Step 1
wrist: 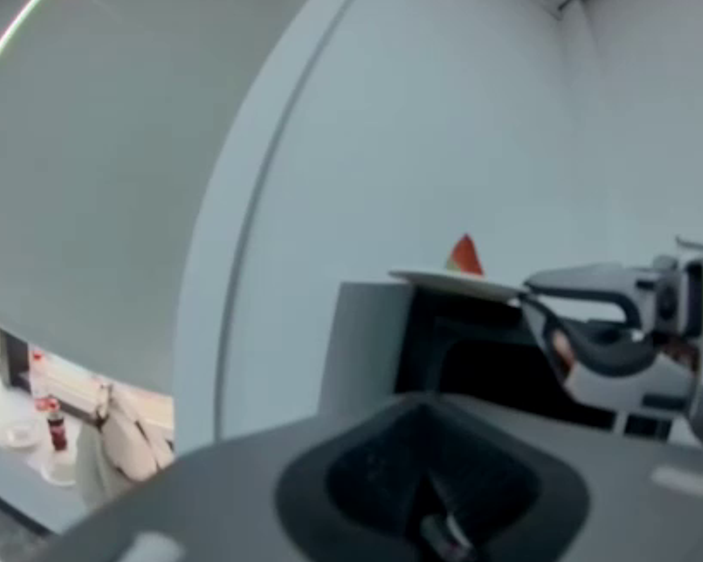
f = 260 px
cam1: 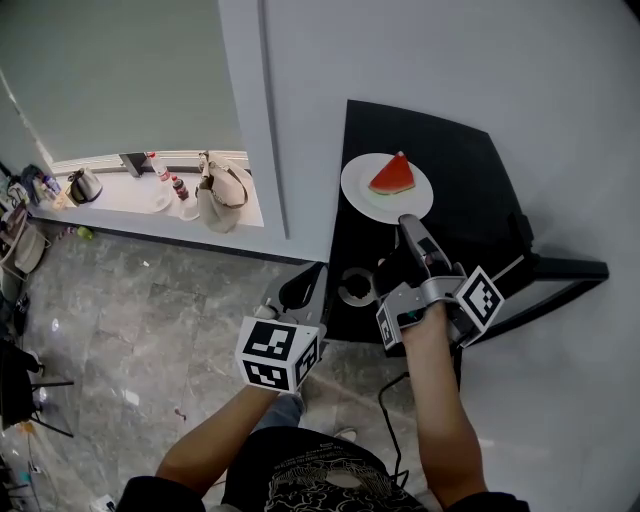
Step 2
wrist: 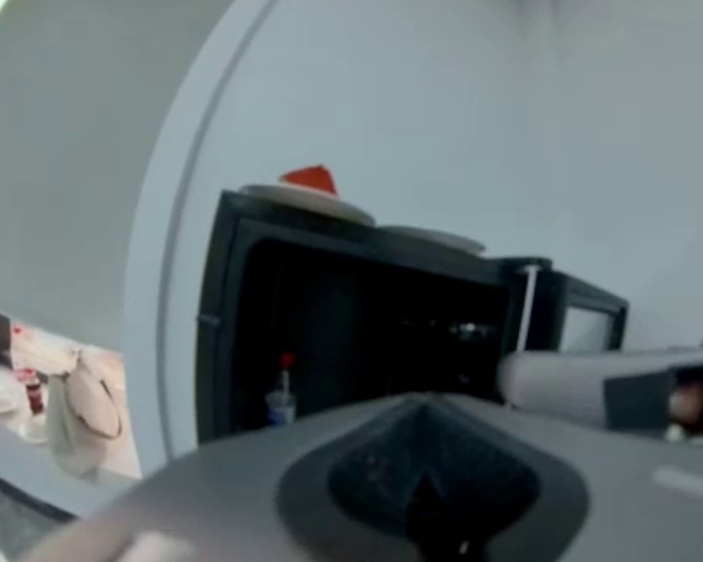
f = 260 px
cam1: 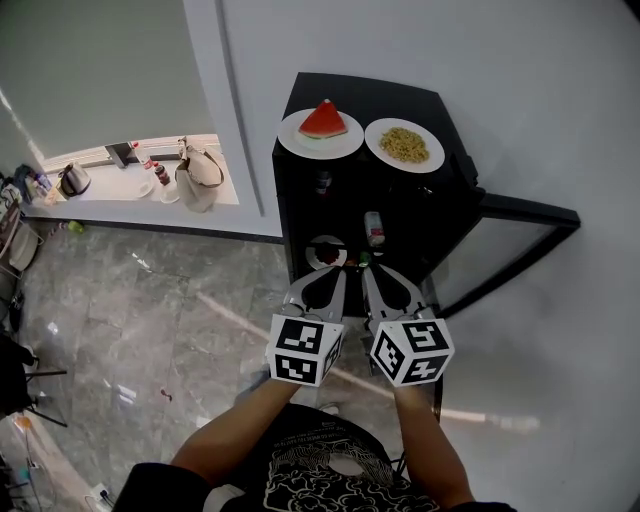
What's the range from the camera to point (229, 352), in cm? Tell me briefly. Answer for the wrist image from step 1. 53.2 centimeters.
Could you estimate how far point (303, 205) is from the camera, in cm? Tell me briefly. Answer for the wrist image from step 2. 23.3 centimeters from the camera.
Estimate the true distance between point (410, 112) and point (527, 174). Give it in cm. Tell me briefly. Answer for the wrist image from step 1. Approximately 41.3 centimeters.
